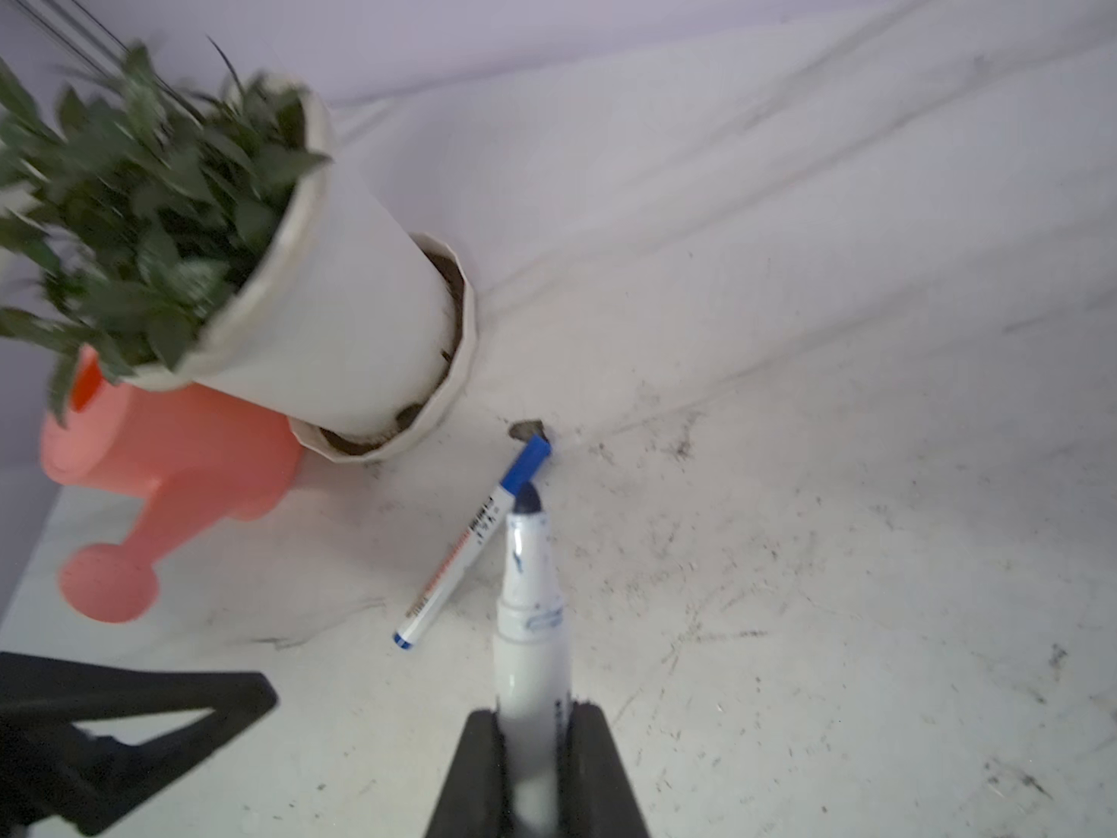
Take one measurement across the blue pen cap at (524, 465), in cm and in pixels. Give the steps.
Physical size: about 3.5 cm
Edge pixels: (506, 491), (545, 439)
Apparent size = sqrt((545 - 506)^2 + (491 - 439)^2) = 65 px
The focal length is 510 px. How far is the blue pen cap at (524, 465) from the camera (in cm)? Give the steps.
Depth = focal length * physical size / apparent size = 510 * 3.5 / 65 = 27.5 cm
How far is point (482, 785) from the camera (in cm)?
7.4
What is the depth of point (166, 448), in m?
0.31
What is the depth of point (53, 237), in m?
0.21
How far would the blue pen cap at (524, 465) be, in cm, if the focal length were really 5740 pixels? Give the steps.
Depth = focal length * physical size / apparent size = 5740 * 3.5 / 65 = 309.1 cm
